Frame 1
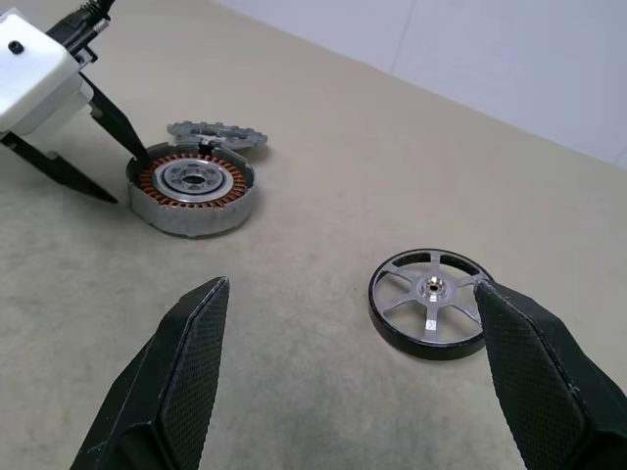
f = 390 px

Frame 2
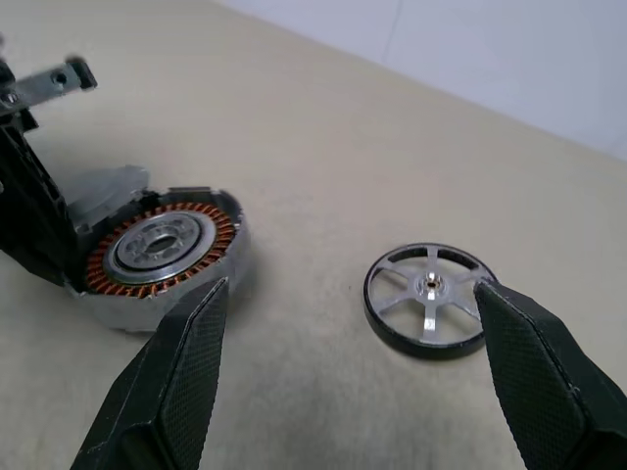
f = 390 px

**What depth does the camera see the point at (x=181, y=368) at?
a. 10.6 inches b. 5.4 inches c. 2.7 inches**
c.

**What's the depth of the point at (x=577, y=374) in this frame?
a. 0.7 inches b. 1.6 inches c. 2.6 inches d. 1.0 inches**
c.

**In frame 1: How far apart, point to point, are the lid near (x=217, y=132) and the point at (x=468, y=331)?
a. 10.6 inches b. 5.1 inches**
a.

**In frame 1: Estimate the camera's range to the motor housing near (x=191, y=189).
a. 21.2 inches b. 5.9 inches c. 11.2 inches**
c.

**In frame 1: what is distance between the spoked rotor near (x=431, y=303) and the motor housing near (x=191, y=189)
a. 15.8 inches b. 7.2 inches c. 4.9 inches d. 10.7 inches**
b.

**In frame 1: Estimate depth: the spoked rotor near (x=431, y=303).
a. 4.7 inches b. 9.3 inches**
b.

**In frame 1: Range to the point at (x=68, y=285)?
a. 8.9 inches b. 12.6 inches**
a.

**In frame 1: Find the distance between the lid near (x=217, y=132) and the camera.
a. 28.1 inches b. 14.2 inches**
b.

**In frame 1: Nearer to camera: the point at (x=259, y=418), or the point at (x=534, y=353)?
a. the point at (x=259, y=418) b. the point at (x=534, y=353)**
b.

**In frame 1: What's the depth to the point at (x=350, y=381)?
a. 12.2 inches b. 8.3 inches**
b.

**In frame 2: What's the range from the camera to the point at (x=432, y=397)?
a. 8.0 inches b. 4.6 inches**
a.

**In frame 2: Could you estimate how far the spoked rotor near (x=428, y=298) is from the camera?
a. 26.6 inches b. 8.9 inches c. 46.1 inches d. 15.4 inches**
b.

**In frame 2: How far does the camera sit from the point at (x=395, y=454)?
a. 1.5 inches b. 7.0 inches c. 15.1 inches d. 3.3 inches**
b.

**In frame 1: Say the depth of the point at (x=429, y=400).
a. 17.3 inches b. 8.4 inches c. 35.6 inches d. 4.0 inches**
b.

